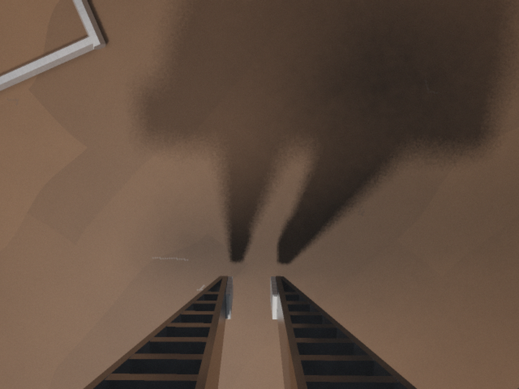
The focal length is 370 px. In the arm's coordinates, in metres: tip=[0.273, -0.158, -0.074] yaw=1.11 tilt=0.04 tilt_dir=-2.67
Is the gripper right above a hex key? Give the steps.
Hex key: at (36, 64)
Spot straight below the gripper: (252, 273)
Error right in the picture ~ -0.085 m
Error up in the picture ~ 0.087 m
Picture right, in the arm's axes = (cos(yaw), sin(yaw)) = (cos(1.11), sin(1.11)) = (0.445, 0.896)
Picture up, in the arm's axes = (-sin(yaw), cos(yaw)) = (-0.896, 0.445)
Move = error right * picture right + error up * picture up = -0.085 * (0.445, 0.896) + 0.087 * (-0.896, 0.445) = (-0.116, -0.037) m
Target = tip + move = (0.273, -0.158) + (-0.116, -0.037) = (0.157, -0.195) m
Distance to move = sqrt((-0.116)**2 + (-0.037)**2) = 0.122 m
Lined up (within 0.02 m)? 0.122 >= 0.02, so no
